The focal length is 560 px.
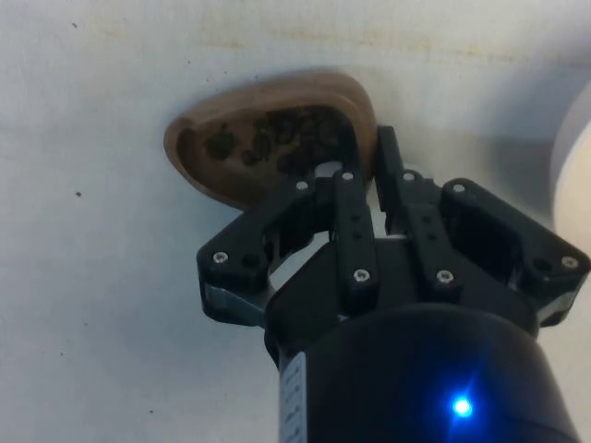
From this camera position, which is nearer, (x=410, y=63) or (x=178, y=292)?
(x=410, y=63)

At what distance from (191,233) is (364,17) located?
144mm

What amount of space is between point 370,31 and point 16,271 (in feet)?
0.80

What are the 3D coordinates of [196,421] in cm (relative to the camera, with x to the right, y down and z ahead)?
(-7.3, 13.8, 41.1)

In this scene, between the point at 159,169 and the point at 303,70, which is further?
the point at 159,169

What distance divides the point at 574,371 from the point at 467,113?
19.6cm

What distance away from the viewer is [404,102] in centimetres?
25.7

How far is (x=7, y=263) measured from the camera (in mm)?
329

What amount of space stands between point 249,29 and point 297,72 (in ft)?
0.09

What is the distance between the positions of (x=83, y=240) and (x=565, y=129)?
24.7 centimetres

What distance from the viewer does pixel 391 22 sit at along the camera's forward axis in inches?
9.30

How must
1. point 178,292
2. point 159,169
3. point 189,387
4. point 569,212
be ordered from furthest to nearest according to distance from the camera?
point 189,387
point 178,292
point 159,169
point 569,212

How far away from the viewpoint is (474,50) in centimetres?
24.1

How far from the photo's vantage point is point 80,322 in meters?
0.36

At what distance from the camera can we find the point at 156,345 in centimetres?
36.5

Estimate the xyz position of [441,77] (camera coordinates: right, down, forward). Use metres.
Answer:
(0.064, -0.068, 0.249)

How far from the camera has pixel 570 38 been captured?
0.24m

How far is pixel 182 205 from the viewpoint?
0.30 metres

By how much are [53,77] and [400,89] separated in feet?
0.52

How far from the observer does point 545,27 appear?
0.23 metres

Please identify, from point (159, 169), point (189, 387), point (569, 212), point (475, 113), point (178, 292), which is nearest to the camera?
point (569, 212)

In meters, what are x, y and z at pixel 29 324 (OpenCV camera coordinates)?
(-0.170, 0.059, 0.360)

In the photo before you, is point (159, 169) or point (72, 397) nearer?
point (159, 169)
